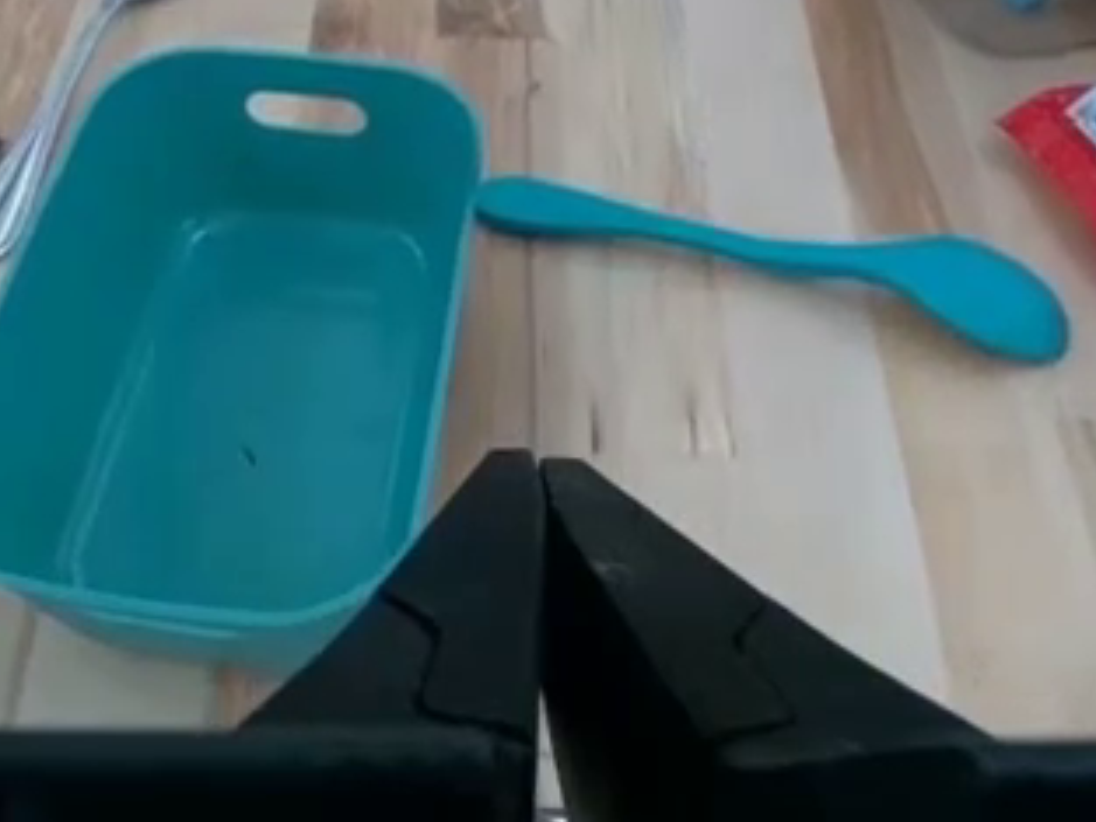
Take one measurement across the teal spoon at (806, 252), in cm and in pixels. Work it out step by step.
Actual size: about 16.6 cm
Endpoints: (507, 178), (1067, 318)
Apparent size = sqrt((1067 - 507)^2 + (318 - 178)^2) = 577 px
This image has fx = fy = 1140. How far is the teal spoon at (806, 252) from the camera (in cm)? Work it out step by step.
Depth = focal length * actual size / apparent size = 1140 * 16.6 / 577 = 32.8 cm
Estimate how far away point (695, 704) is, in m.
0.061
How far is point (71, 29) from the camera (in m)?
0.403
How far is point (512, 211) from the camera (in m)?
0.346
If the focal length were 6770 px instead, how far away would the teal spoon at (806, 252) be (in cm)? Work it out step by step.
Depth = focal length * actual size / apparent size = 6770 * 16.6 / 577 = 194.8 cm
